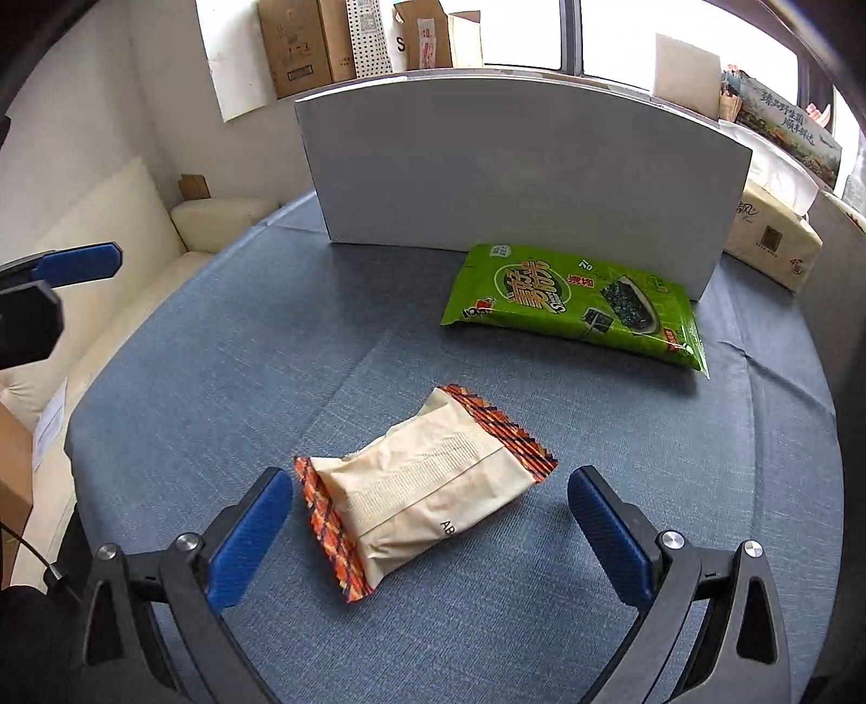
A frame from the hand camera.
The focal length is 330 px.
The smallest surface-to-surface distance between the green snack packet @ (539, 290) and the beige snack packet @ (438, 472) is 1.4 inches.
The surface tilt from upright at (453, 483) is 79 deg.
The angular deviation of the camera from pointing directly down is 41 deg.
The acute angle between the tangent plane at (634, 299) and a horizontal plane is 3 deg.
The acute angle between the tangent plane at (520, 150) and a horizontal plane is 89 deg.
